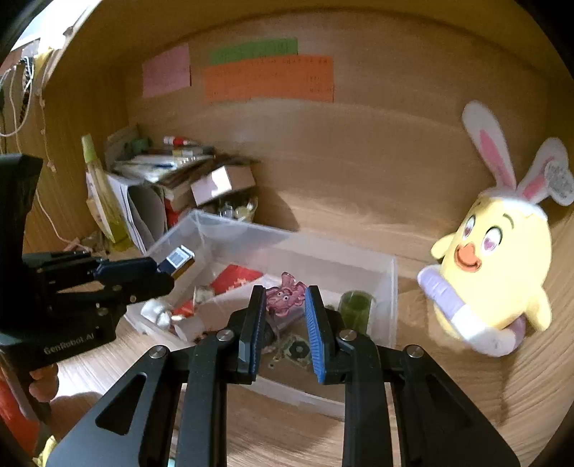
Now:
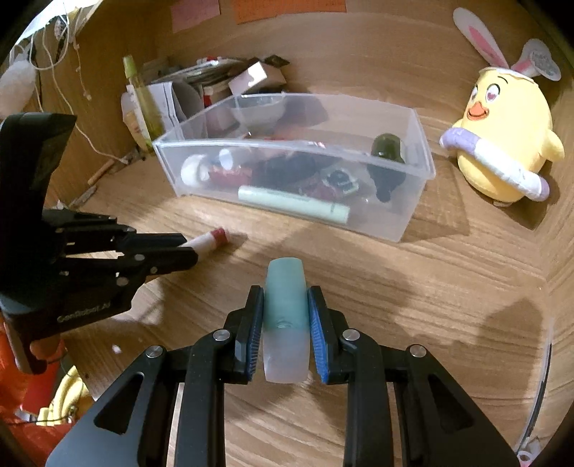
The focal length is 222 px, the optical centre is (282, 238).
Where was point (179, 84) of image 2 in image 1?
[136, 187]
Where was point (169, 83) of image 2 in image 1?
[125, 186]
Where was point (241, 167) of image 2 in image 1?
hidden
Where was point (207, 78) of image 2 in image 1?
[167, 181]
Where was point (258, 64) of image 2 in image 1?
[223, 169]
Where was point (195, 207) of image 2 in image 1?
hidden
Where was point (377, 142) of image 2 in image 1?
[345, 300]
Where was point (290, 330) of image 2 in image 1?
out of view
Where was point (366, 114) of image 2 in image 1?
[339, 258]
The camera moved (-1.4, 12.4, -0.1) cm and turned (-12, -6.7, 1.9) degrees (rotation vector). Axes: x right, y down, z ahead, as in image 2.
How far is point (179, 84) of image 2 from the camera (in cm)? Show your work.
In image 1: (136, 187)
Lens distortion: too large to triangulate
Depth by eye ≈ 25.7 cm
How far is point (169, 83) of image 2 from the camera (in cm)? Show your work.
In image 1: (125, 186)
Lens distortion: too large to triangulate
Depth by eye ≈ 24.5 cm
